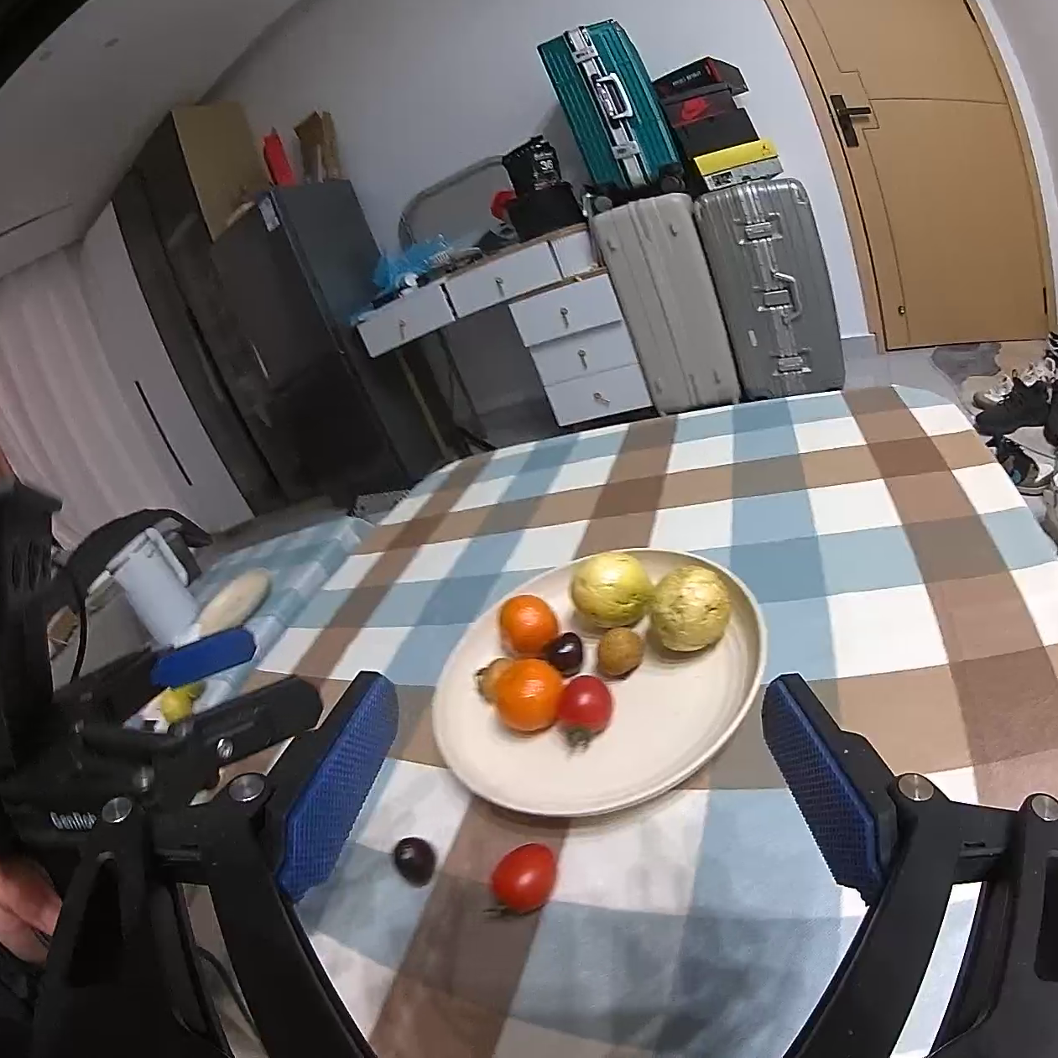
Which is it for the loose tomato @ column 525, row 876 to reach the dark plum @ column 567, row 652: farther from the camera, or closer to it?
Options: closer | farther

farther

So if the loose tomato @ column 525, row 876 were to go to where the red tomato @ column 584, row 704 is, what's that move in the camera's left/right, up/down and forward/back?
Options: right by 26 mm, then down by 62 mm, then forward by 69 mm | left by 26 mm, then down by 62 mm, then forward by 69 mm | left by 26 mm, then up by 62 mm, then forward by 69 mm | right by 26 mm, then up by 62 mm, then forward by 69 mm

right by 26 mm, then up by 62 mm, then forward by 69 mm

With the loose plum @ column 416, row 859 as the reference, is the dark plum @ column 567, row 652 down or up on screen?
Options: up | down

up

